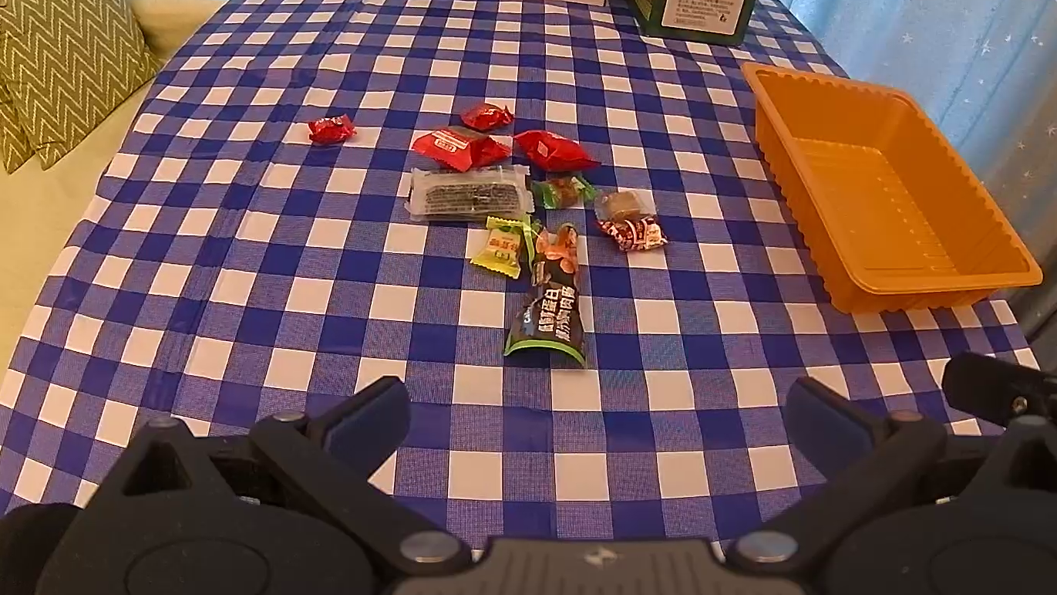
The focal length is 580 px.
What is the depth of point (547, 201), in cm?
41.0
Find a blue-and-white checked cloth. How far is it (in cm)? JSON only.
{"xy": [239, 271], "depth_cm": 33.0}
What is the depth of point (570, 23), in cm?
63.3
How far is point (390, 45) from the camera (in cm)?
54.1
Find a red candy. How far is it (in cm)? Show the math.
Pixel: (552, 152)
Endpoints: (513, 138), (592, 168)
Apparent span = √((592 − 513)² + (168 − 138)²) = 85 px
Actual span ≈ 6.7 cm
Distance = focal length × actual span ÷ apparent span = 580 × 6.7 ÷ 85 = 45.7 cm
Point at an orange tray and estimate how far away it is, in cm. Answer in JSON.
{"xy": [899, 225], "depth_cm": 48.9}
